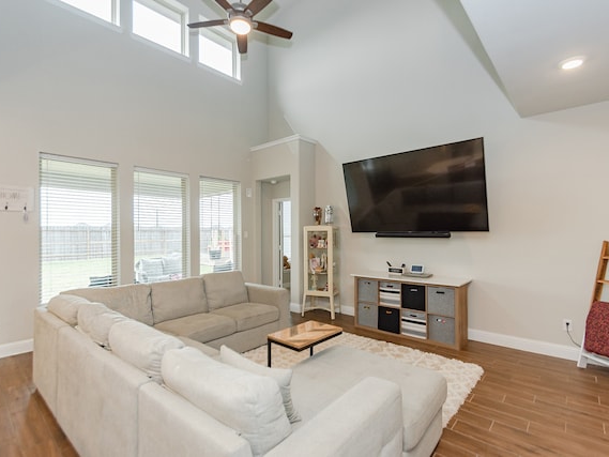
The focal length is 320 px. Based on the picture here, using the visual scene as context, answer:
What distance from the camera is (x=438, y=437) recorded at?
2.01 metres

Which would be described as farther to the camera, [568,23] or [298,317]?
[298,317]

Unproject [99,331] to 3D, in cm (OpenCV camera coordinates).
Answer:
(-121, 61, 192)

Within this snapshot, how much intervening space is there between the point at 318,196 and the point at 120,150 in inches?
118

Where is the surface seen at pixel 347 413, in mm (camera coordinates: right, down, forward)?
(173, 744, 1297)

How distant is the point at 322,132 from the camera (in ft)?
17.8

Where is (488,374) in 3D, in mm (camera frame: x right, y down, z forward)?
(1737, 1372, 3021)

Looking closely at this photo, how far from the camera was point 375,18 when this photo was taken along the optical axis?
4687mm

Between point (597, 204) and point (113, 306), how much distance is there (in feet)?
15.8

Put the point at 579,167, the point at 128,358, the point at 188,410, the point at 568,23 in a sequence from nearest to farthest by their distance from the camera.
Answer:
the point at 188,410
the point at 128,358
the point at 568,23
the point at 579,167

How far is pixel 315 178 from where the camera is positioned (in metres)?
5.54

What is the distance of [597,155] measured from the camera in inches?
125

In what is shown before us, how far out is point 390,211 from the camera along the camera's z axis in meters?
4.45

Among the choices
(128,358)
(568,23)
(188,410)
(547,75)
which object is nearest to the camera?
(188,410)

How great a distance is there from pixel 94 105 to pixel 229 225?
2.60 meters

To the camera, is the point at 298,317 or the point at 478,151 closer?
the point at 478,151

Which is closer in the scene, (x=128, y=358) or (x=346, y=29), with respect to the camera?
(x=128, y=358)

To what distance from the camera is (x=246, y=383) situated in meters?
1.15

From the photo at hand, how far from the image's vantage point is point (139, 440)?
4.48 feet

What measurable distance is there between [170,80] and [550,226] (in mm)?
5394

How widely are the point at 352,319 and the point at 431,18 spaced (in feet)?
13.9

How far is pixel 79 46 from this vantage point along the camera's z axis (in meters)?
4.08

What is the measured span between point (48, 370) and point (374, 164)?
13.1 ft
